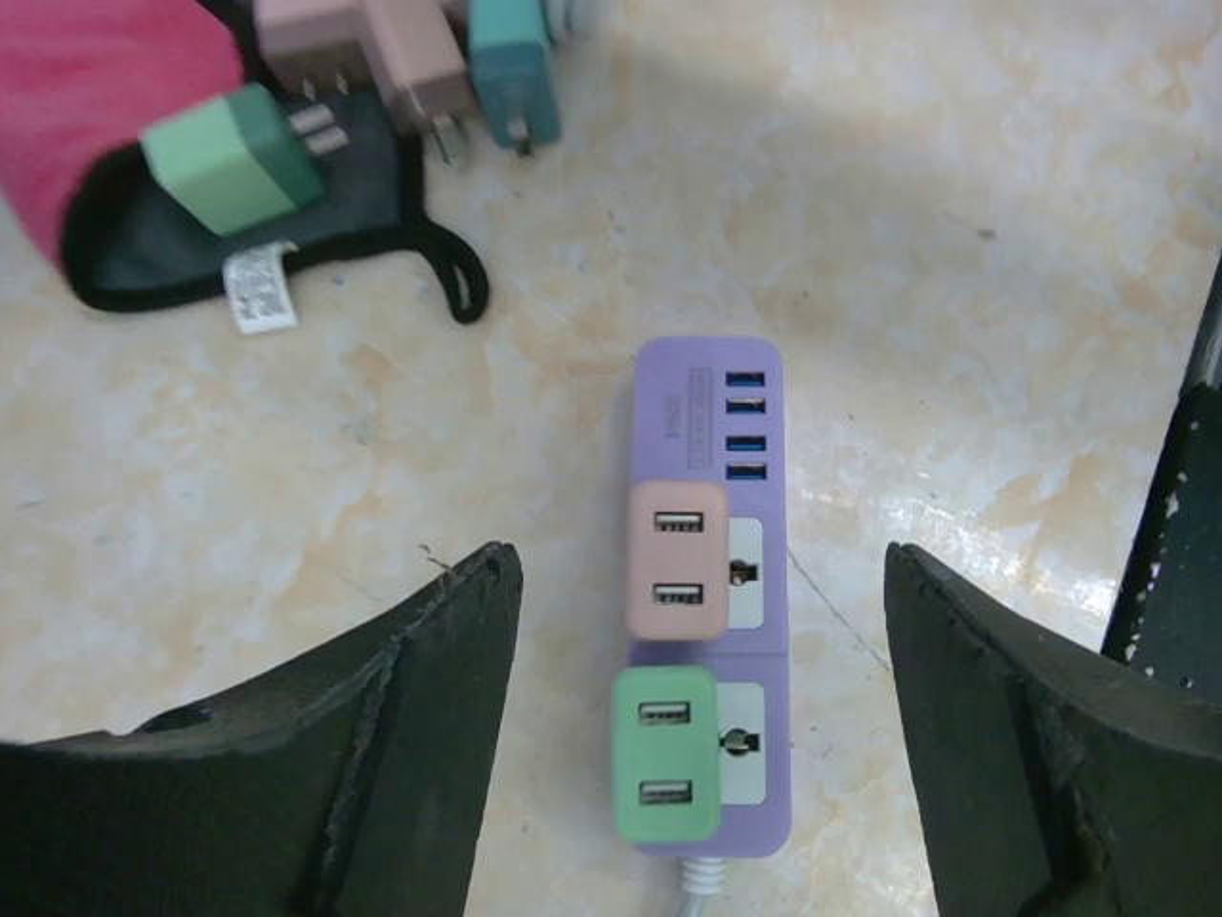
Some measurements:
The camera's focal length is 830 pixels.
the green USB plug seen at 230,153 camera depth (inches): 11.1
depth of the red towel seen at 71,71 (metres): 0.322
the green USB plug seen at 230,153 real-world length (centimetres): 7.0
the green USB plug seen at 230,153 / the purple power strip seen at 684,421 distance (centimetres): 18.3
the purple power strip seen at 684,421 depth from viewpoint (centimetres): 26.5
